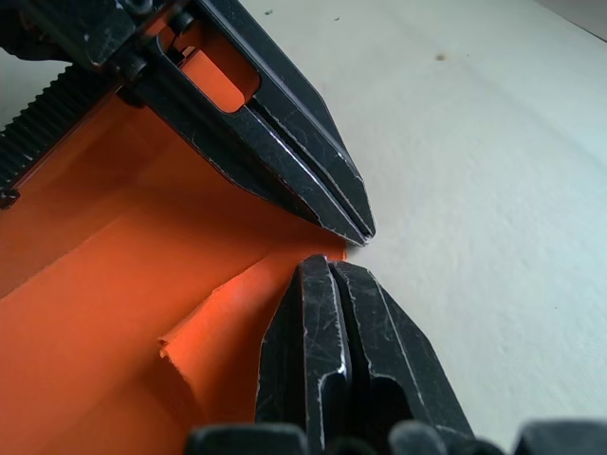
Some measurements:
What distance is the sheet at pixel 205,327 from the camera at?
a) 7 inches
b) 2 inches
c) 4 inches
c) 4 inches
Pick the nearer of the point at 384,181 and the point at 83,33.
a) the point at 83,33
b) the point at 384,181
a) the point at 83,33
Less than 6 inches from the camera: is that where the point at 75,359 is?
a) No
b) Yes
b) Yes
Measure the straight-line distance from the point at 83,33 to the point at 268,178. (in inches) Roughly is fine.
2 inches.
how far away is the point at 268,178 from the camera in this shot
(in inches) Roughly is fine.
4 inches.
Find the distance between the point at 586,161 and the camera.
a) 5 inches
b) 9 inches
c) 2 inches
a) 5 inches
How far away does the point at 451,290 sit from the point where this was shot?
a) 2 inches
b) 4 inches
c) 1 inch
b) 4 inches
